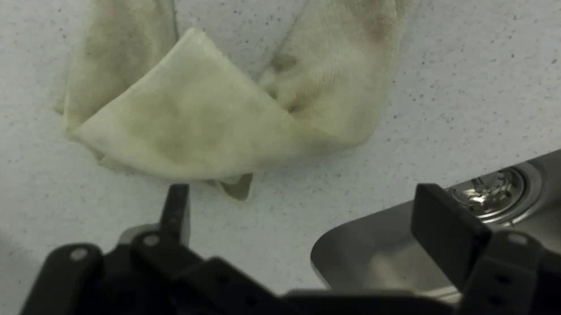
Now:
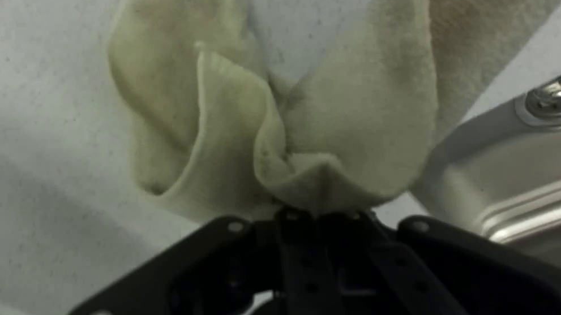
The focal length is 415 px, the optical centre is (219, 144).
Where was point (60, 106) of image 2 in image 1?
[7, 149]
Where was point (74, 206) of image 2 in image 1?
[4, 242]
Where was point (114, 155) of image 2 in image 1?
[51, 201]
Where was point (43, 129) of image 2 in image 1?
out of view
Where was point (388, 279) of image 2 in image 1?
on the gripper
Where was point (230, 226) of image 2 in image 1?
on the gripper
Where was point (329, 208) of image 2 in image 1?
on the gripper
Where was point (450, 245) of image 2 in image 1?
on the gripper
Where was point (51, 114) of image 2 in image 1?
out of view
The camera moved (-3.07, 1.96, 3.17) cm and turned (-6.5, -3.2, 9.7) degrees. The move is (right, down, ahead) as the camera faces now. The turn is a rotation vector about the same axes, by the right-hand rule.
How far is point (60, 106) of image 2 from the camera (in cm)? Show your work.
Same point in image 1: (7, 149)
Lens distortion: small
Corrected for the turn = (7, 149) rotated by (6.5, 3.2, -9.7) degrees = (35, 135)
Shift in y = 135 − 106 = 29 px
Pixels from centre = 135 − 144 = -9 px
Depth = (focal length × move down − pixels from centre × move ahead) / shift = (415 × 1.96 − (-9) × 3.17) / 29 = (813.4 − (-28.53)) / 29 = 841.93 / 29 = 29.0 cm
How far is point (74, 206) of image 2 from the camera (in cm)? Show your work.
Same point in image 1: (4, 242)
Lens distortion: small
Corrected for the turn = (4, 242) rotated by (6.5, 3.2, -9.7) degrees = (52, 223)
Shift in x = 52 − 74 = -22 px
Pixels from centre = 52 − 219 = -167 px
Depth = (focal length × move right − pixels from centre × move ahead) / shift = (415 × (-3.07) − (-167) × 3.17) / (-22) = (-1274.05 − (-529.39)) / (-22) = -744.66 / (-22) = 33.8 cm
